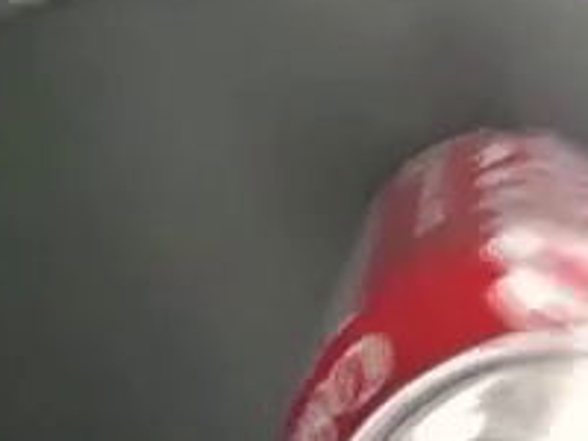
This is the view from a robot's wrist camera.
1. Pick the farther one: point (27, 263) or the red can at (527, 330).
point (27, 263)
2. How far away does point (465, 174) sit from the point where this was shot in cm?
about 15.2 centimeters
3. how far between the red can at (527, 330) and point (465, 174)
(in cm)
about 6.6 centimeters
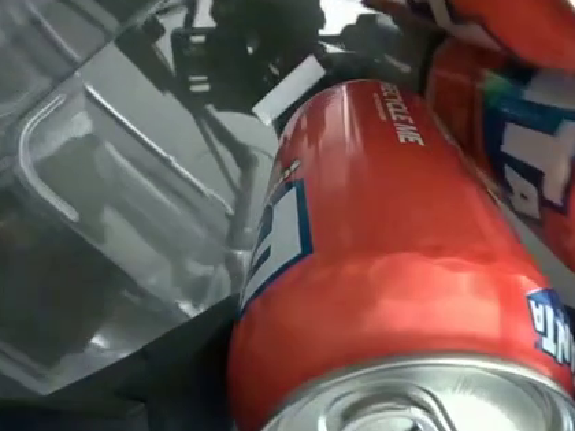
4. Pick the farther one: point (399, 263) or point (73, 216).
point (73, 216)
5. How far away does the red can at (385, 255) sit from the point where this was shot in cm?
about 7.0 centimeters
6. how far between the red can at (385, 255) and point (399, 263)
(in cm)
about 0.3 centimeters
